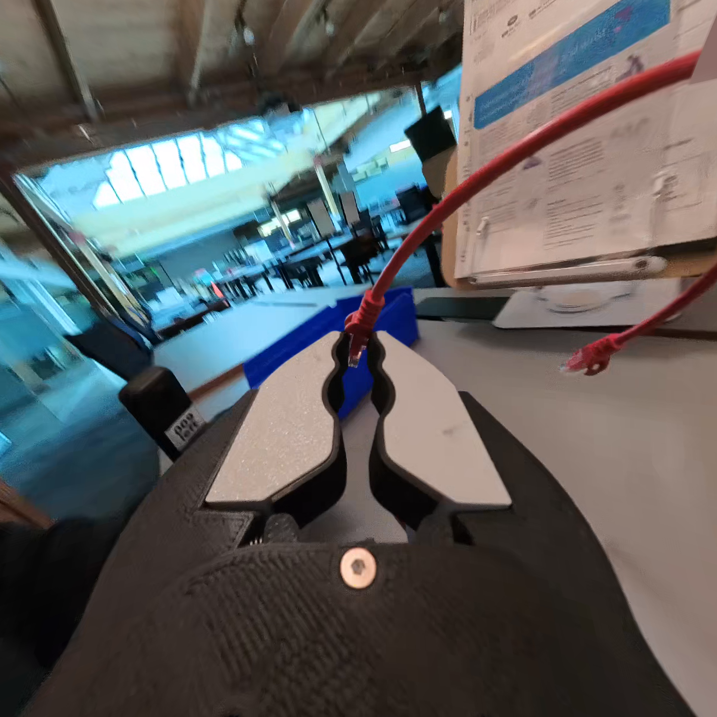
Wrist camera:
- the surface at <653, 111> range from camera: 0.31 meters
- viewer distance to the surface at <310, 19>: 4.09 meters
- the surface at <643, 313> camera depth: 0.41 meters
